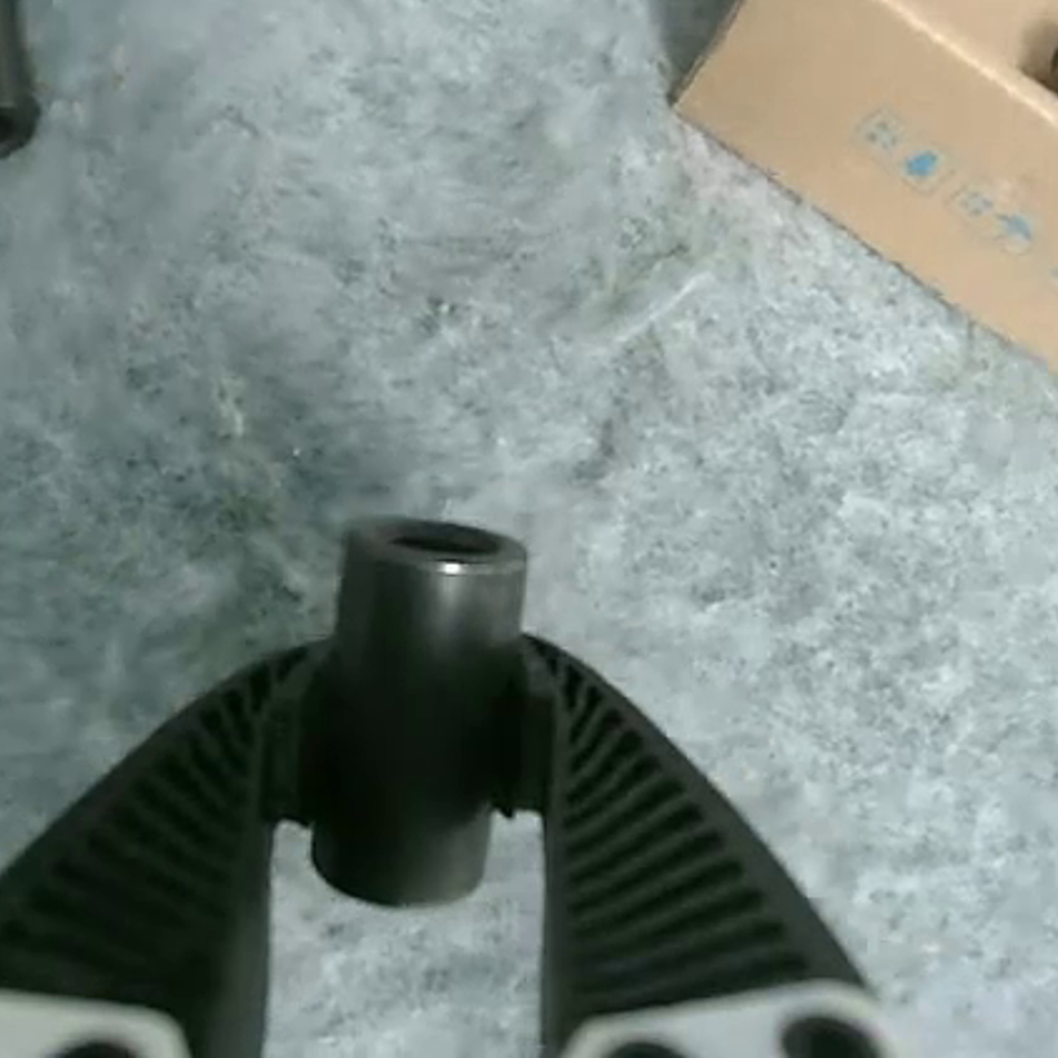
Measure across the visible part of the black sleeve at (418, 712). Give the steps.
True size ≈ 2.2 cm
Edges: (308, 706), (521, 719)
Size in pixels = sqrt((521 - 308)^2 + (719 - 706)^2) = 213 px
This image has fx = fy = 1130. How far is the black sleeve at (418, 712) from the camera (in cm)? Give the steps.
Distance = focal length * true size / size in pixels = 1130 * 2.2 / 213 = 11.7 cm
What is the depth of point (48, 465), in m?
0.179
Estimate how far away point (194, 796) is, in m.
0.098
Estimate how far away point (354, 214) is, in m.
0.210
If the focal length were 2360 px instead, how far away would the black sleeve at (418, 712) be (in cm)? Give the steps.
Distance = focal length * true size / size in pixels = 2360 * 2.2 / 213 = 24.4 cm
